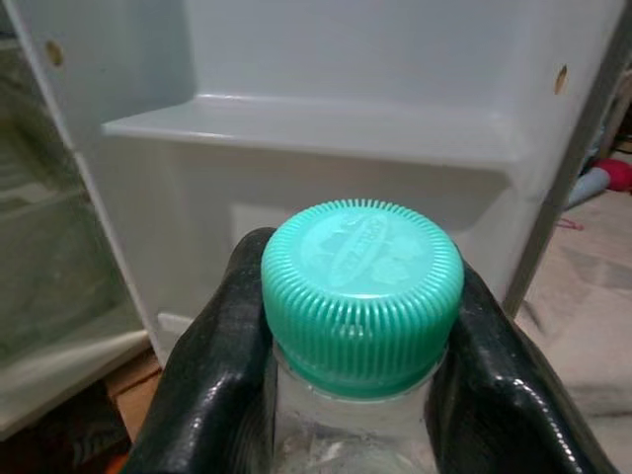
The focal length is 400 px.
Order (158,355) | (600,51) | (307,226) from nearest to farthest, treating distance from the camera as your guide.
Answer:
(307,226)
(600,51)
(158,355)

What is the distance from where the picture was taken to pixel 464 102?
0.29m

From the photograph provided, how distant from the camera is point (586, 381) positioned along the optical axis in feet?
2.79

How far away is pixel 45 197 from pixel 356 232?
0.57 m

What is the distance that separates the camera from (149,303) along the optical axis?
1.386 ft

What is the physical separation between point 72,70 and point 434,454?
33.4 cm

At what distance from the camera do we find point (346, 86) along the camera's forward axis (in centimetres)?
31.1

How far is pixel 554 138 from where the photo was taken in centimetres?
23.2

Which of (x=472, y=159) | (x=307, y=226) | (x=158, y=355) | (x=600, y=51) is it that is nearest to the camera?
(x=307, y=226)

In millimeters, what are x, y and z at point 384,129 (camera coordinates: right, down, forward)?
(50, -76, 297)

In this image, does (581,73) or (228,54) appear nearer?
(581,73)

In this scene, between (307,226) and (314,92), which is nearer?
(307,226)

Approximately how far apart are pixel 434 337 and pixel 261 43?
0.30 metres

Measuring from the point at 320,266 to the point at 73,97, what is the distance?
312 mm

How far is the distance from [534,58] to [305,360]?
0.27 meters

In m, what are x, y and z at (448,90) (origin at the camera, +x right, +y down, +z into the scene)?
(0.096, -0.104, 0.293)

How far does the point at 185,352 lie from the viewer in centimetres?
6.0

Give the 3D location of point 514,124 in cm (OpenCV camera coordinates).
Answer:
(13.9, -7.5, 28.0)

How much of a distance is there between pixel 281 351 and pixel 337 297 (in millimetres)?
15

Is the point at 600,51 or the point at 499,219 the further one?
the point at 499,219

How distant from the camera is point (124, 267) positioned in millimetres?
387

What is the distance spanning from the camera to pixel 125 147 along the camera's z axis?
338 millimetres

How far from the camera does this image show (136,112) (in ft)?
1.10
